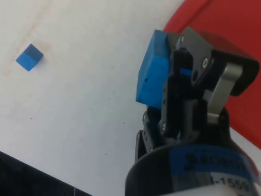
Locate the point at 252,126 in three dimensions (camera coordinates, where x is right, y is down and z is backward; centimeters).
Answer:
(23.6, 5.5, -53.7)

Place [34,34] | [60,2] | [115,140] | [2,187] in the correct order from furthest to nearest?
[2,187] → [115,140] → [34,34] → [60,2]

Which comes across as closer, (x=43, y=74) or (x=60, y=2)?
(x=60, y=2)

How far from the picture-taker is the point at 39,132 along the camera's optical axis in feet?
2.056

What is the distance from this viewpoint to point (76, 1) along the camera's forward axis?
0.428 meters

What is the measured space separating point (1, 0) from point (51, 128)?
283 millimetres

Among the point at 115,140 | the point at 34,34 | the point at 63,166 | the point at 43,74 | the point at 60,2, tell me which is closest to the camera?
the point at 60,2

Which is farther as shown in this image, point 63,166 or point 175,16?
point 63,166

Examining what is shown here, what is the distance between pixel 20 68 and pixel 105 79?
162 millimetres

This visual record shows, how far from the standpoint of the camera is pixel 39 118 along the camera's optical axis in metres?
0.598

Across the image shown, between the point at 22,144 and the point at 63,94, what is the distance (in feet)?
0.681

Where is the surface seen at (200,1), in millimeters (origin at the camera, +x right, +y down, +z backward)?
(94, -129, -375)

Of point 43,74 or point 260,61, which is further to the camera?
point 43,74

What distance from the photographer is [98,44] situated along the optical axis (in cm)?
46.9

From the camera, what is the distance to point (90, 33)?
0.459m

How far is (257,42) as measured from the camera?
0.429 m

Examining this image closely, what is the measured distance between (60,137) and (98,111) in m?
0.130

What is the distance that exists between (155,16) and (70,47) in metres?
0.157

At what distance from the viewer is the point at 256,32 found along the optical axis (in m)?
0.419

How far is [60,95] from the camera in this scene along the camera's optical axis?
549 millimetres

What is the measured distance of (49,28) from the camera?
46.1 centimetres

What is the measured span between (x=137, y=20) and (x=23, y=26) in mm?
192

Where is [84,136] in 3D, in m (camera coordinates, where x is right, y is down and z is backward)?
(-0.105, 0.088, -0.617)
